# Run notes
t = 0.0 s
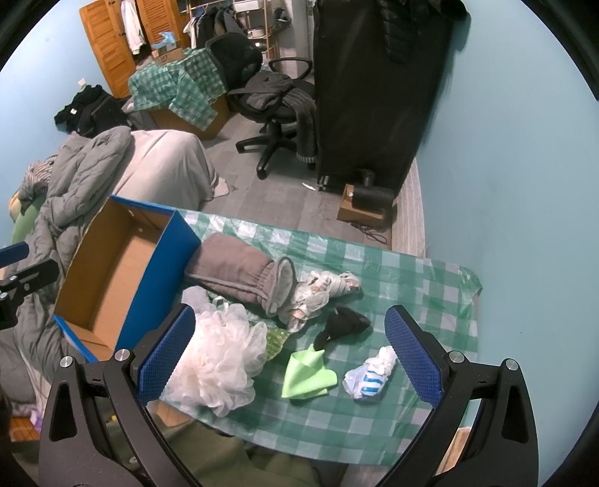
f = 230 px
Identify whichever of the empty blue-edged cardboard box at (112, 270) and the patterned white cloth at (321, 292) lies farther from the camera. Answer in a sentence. When the empty blue-edged cardboard box at (112, 270) and the patterned white cloth at (321, 292) are compared by camera distance, the farther is the empty blue-edged cardboard box.
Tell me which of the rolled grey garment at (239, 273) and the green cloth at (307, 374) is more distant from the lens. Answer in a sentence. Seen from the camera, of the rolled grey garment at (239, 273) and the green cloth at (307, 374) the further one is the rolled grey garment.
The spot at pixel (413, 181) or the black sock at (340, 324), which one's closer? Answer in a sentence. Out of the black sock at (340, 324) and the spot at pixel (413, 181), closest to the camera is the black sock at (340, 324).
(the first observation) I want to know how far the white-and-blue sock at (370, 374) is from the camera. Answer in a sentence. The white-and-blue sock at (370, 374) appears at a camera distance of 26.8 cm.
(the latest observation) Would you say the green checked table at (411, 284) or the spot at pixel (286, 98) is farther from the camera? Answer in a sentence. Of the green checked table at (411, 284) and the spot at pixel (286, 98), the more distant from the viewpoint is the spot at pixel (286, 98).
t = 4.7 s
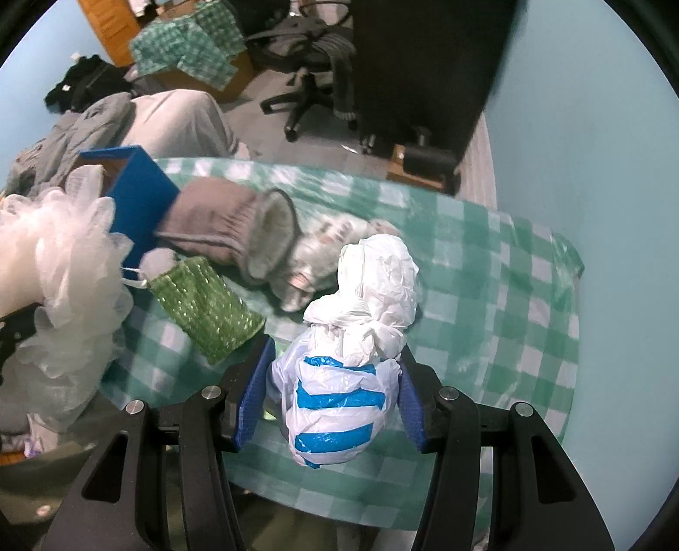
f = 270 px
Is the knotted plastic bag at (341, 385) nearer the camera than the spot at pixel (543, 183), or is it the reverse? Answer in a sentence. When the knotted plastic bag at (341, 385) and the spot at pixel (543, 183) are compared by distance to the camera, the closer is the knotted plastic bag at (341, 385).
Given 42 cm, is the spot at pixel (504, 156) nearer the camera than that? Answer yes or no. no
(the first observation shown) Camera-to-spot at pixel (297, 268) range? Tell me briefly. The depth of the spot at pixel (297, 268) is 41.0 cm.
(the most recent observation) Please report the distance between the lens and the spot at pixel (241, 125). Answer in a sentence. In camera coordinates, the spot at pixel (241, 125) has a depth of 135.0 cm.
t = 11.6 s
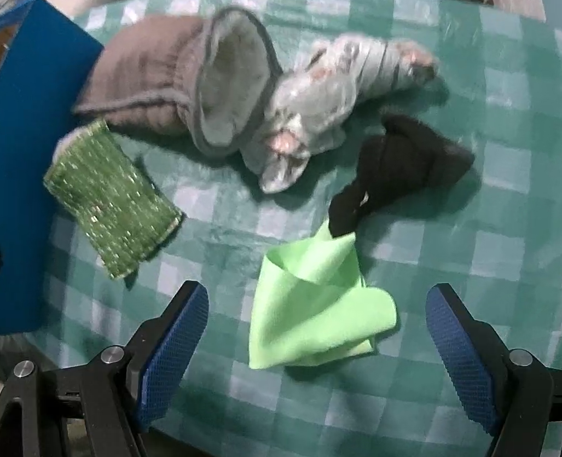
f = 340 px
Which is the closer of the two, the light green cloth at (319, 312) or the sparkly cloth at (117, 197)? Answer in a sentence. From the camera's viewpoint, the closer of the light green cloth at (319, 312) and the sparkly cloth at (117, 197) is the light green cloth.
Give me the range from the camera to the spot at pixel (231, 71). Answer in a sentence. The camera is separated from the spot at pixel (231, 71) by 21.2 cm.
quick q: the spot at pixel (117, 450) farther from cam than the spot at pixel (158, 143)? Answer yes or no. no
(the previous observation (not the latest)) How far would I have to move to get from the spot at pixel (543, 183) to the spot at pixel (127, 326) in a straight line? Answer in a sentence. distance from the spot at pixel (543, 183) to the spot at pixel (127, 326) is roughly 76.3 cm
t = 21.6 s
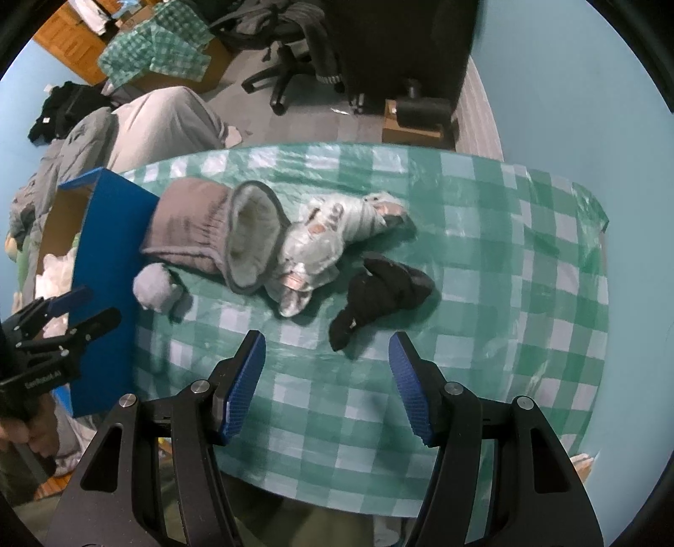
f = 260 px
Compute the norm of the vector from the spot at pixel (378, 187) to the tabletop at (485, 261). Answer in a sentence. The straight-line distance between the spot at pixel (378, 187) and the tabletop at (485, 261) is 12.3 cm.
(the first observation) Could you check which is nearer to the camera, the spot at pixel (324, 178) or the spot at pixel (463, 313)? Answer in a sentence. Between the spot at pixel (463, 313) and the spot at pixel (324, 178), the nearer to the camera turns out to be the spot at pixel (463, 313).
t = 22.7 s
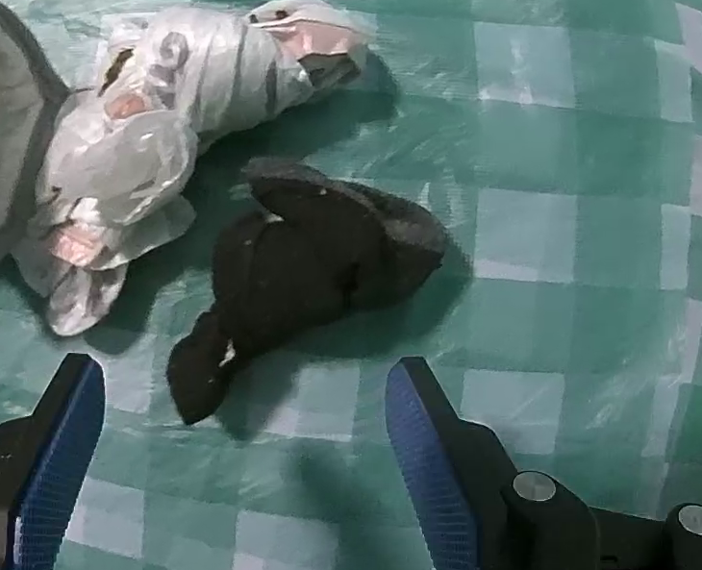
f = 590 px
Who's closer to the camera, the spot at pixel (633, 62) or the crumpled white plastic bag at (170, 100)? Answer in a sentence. Comparing the spot at pixel (633, 62) and the crumpled white plastic bag at (170, 100), the smaller distance from the camera belongs to the crumpled white plastic bag at (170, 100).
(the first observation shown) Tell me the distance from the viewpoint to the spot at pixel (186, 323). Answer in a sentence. The spot at pixel (186, 323) has a depth from the camera of 9.5 cm.
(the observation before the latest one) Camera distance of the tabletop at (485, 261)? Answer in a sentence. Relative to the camera, the tabletop at (485, 261) sits at a depth of 20.6 cm.
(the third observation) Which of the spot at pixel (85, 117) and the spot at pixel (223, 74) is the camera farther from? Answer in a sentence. Checking the spot at pixel (85, 117) against the spot at pixel (223, 74), the farther from the camera turns out to be the spot at pixel (85, 117).
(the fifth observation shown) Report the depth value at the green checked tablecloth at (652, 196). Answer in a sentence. The camera depth at the green checked tablecloth at (652, 196) is 19.1 cm.
